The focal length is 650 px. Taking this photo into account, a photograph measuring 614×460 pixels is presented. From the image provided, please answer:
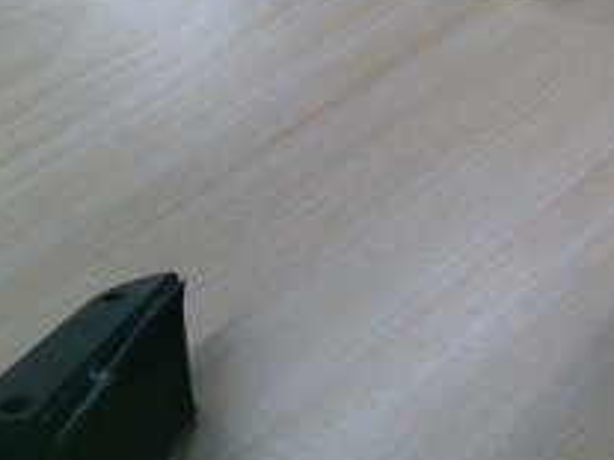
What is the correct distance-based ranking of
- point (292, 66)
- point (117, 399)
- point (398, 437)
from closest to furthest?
point (117, 399) < point (398, 437) < point (292, 66)

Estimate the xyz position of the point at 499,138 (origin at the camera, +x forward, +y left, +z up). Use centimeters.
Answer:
(12.6, -3.9, 1.8)

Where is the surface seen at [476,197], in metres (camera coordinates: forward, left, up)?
(0.119, -0.032, 0.006)

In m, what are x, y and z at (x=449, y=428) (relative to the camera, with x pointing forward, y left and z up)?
(0.097, -0.022, -0.031)

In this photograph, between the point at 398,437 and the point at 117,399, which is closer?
the point at 117,399

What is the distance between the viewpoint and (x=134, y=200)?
0.13 meters

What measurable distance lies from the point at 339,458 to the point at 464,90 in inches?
3.13

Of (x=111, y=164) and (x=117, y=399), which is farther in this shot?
(x=111, y=164)

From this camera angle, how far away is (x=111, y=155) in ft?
0.44

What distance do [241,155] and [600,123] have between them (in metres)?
0.07

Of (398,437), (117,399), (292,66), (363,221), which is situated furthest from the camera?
(292,66)

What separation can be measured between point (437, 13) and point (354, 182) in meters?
0.05

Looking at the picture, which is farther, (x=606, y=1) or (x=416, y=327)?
(x=606, y=1)

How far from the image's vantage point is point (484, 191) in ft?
0.39

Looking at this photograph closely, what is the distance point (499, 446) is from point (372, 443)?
2.0 centimetres

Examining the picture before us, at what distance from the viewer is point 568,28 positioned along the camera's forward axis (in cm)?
14.2

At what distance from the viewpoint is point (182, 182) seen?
0.418 feet

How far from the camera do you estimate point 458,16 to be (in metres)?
0.15

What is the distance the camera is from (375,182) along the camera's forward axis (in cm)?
12.3

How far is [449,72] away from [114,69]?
0.236ft

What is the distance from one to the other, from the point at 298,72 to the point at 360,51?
0.048 feet

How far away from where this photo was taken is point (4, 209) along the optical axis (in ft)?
0.42

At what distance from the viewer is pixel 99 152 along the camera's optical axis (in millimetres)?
134
